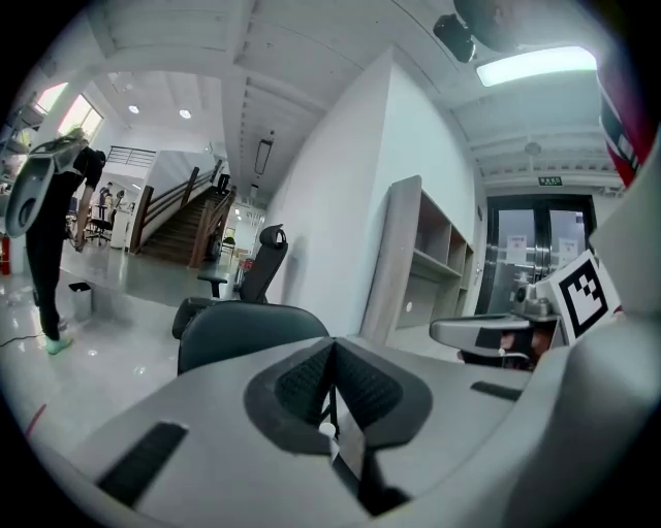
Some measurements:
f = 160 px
Query: What distance separates the spot at pixel (443, 257) from the camera?
Result: 592 millimeters.
Query: Next, the distance between the spot at pixel (445, 290) and the spot at pixel (239, 272).
Result: 2398 millimeters.
Query: I need to know which of the spot at pixel (344, 340) and the spot at pixel (268, 262) is farther from the camera.
Result: The spot at pixel (268, 262).
Query: Estimate depth: the spot at pixel (251, 186).
Result: 3898 millimeters.
Query: How far does the camera sit from the spot at pixel (445, 290)?
Result: 793 millimeters.
Query: Of the spot at pixel (377, 130) and the spot at pixel (239, 272), which sits deeper in the scene?
Result: The spot at pixel (239, 272).
Query: what's the real distance the spot at pixel (268, 262) to the spot at pixel (251, 186)
Result: 4181 millimeters.
